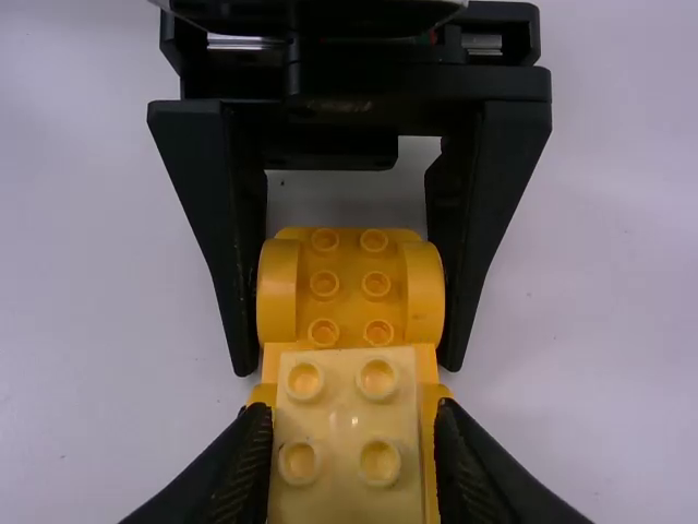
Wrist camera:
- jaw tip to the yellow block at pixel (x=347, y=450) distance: 0.01 meters
